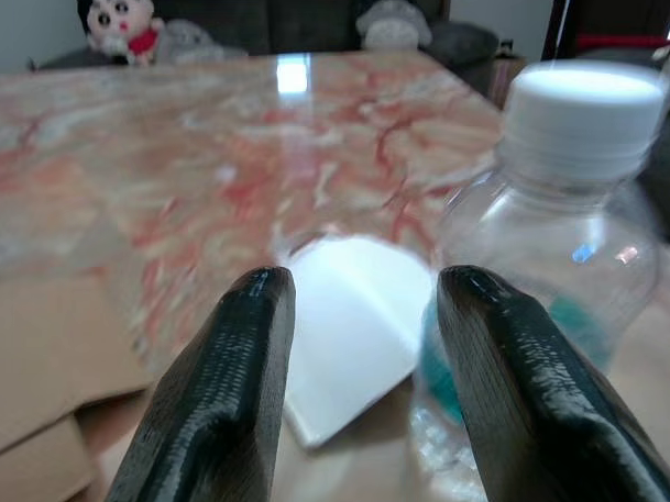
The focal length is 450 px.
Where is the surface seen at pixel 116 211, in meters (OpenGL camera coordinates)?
(-0.158, 0.029, -0.317)

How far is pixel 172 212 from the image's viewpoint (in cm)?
31.3

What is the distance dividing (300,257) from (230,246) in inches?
2.94

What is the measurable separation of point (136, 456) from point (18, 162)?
0.45 m

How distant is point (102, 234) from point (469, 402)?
0.28m

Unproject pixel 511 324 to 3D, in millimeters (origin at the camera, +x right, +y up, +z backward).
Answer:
(27, -11, -69)

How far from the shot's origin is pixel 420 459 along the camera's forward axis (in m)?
0.16

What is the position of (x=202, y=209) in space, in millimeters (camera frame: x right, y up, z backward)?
(-94, 30, -315)

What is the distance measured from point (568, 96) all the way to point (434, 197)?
0.787ft

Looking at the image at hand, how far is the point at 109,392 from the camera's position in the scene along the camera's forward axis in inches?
6.92

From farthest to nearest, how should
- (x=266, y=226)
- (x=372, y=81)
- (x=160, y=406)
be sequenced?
1. (x=372, y=81)
2. (x=266, y=226)
3. (x=160, y=406)

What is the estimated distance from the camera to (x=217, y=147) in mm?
410

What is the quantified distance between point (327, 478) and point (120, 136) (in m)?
0.41

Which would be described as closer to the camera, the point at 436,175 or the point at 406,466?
the point at 406,466

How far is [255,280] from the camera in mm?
87

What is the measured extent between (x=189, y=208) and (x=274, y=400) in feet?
0.88

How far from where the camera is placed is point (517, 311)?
0.07 metres

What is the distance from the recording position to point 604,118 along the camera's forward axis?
3.24 inches

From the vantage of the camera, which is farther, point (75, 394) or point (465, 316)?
point (75, 394)

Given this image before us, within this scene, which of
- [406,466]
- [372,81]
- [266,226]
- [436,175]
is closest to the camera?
[406,466]

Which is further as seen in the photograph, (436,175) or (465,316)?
(436,175)

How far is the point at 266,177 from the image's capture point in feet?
1.17

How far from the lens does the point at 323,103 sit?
512mm
